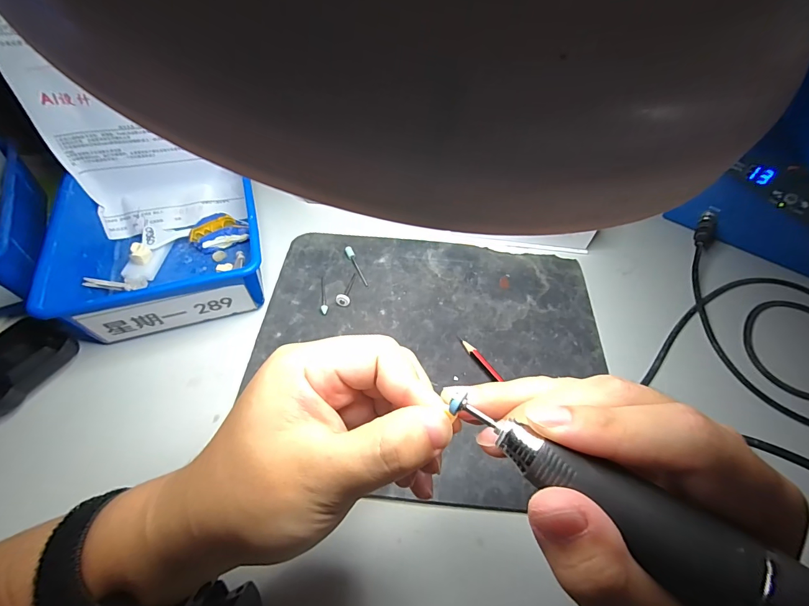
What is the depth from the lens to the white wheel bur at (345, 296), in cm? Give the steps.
Opposite edges: (352, 274), (344, 307)
Actual size parallel to the image plane ≈ 3.2 cm
Apparent size = sqrt((352 - 344)^2 + (307 - 274)^2) = 34 px
Focal length ≈ 370 px
Distance from the camera = focal length * actual size / apparent size = 370 * 3.2 / 34 = 34.8 cm
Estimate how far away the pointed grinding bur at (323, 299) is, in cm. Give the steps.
Opposite edges: (323, 276), (323, 315)
Actual size parallel to the image plane ≈ 3.7 cm
Apparent size = 315 - 276 = 39 px
Distance from the camera = focal length * actual size / apparent size = 370 * 3.7 / 39 = 35.1 cm
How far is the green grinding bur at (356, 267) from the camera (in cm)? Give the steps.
Opposite edges: (346, 246), (366, 286)
Actual size parallel to the image plane ≈ 4.4 cm
Apparent size = sqrt((366 - 346)^2 + (286 - 246)^2) = 45 px
Distance from the camera = focal length * actual size / apparent size = 370 * 4.4 / 45 = 36.2 cm
